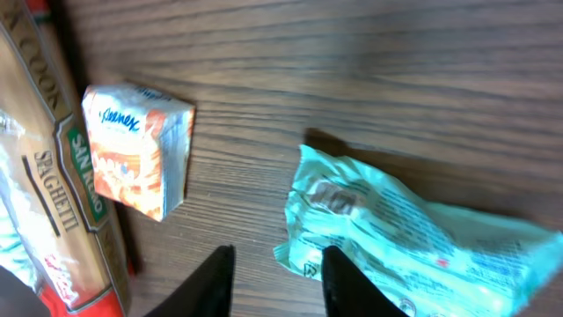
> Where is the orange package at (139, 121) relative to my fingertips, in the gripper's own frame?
Move 7.1cm left, 2.7cm up and 6.7cm forward.
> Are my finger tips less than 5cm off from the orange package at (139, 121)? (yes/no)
No.
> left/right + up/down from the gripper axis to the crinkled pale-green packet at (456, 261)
You'd move 8.0cm right and 2.5cm down.
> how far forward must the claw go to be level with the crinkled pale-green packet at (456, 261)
That'd be 2.6cm.
